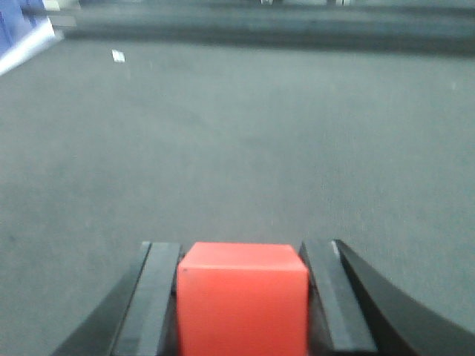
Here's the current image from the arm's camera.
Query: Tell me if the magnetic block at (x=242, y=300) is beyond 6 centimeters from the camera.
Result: yes
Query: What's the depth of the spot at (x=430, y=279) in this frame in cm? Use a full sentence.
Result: The spot at (x=430, y=279) has a depth from the camera of 41.9 centimeters.
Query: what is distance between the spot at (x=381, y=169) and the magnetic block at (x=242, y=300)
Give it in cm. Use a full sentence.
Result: The direct distance between the spot at (x=381, y=169) and the magnetic block at (x=242, y=300) works out to 53.2 centimeters.
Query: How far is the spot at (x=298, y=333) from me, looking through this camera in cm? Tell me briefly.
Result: The camera depth at the spot at (x=298, y=333) is 9.5 centimeters.
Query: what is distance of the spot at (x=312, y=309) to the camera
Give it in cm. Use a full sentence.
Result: The distance between the lens and the spot at (x=312, y=309) is 9.3 centimeters.
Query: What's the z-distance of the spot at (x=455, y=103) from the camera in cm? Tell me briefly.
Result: The camera depth at the spot at (x=455, y=103) is 72.8 centimeters.
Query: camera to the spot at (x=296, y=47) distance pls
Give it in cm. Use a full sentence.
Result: The spot at (x=296, y=47) lies at roughly 98.6 centimeters from the camera.
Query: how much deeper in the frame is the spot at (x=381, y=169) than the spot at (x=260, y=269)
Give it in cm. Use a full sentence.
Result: Along the viewing axis, the spot at (x=381, y=169) lies beyond the spot at (x=260, y=269) by 48.2 centimeters.
